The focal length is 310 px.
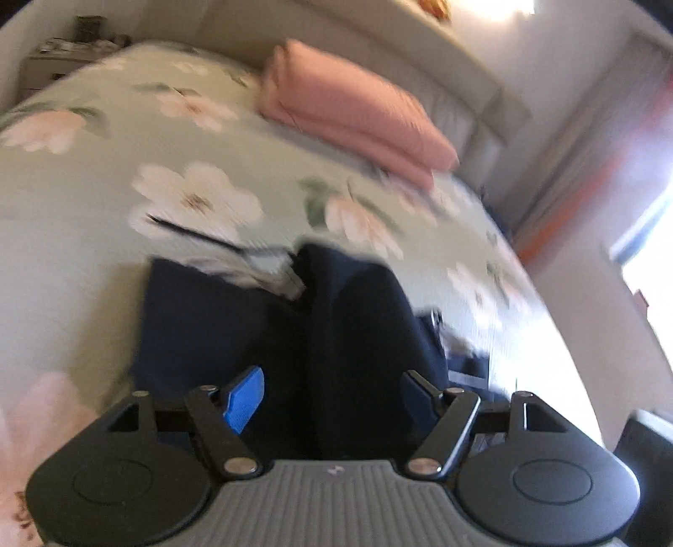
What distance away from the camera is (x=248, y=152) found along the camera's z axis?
533 millimetres

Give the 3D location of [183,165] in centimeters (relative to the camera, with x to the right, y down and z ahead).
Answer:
(-23.0, -19.7, 40.8)

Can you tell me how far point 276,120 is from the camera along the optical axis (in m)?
0.700

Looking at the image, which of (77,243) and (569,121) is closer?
(77,243)

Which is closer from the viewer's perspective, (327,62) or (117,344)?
(117,344)

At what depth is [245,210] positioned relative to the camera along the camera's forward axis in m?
0.424

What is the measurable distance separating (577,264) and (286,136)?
1723mm

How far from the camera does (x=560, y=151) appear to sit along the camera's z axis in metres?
1.439

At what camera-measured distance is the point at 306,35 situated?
87.8 cm

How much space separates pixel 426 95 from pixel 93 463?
1.532 m

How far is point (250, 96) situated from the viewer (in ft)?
2.457

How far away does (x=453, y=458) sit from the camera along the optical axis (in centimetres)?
6.2

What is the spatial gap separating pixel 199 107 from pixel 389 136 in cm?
51.1

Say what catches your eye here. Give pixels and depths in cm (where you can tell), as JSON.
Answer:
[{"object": "navy garment", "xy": [236, 320]}, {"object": "floral bedspread", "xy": [84, 202], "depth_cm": 26.9}]

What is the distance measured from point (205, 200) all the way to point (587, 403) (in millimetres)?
1224

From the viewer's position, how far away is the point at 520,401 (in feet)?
0.268

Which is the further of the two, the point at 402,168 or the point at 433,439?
the point at 402,168

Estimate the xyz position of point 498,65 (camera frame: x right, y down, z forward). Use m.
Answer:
(0.870, -1.225, 1.151)
